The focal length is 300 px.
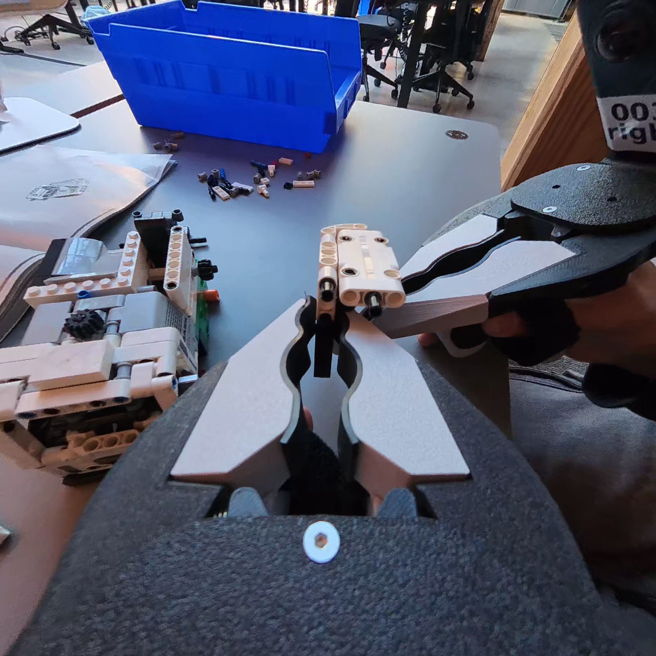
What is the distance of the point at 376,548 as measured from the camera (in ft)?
0.157

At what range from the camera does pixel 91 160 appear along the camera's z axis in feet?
1.152

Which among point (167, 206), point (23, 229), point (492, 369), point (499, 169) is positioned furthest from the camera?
point (499, 169)

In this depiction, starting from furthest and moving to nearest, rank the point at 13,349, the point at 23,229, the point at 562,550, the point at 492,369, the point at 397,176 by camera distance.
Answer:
1. the point at 397,176
2. the point at 23,229
3. the point at 492,369
4. the point at 13,349
5. the point at 562,550

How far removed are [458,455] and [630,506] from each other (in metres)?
0.366

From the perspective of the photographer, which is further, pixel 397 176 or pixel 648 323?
pixel 397 176

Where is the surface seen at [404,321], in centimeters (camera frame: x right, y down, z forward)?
(3.8, -0.3, 14.6)

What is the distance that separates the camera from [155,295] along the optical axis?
14.7cm

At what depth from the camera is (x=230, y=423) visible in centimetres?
7.4

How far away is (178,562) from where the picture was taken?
0.046 metres

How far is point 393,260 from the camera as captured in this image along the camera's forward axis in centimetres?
12.2

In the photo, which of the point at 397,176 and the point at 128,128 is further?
the point at 128,128

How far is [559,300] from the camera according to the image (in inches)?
5.41

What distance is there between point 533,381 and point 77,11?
6049 millimetres

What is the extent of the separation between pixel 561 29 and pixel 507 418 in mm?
7606

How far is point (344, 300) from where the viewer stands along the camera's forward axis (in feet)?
0.354

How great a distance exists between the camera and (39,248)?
244 mm

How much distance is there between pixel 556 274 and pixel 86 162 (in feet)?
1.530

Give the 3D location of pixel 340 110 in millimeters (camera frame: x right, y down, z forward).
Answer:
(15, -266, 372)

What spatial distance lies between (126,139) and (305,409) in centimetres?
44.3

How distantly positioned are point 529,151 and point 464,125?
0.247 meters

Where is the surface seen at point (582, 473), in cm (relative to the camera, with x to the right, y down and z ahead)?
(25.6, 14.7, 29.5)

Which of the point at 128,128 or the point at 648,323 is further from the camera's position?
the point at 128,128
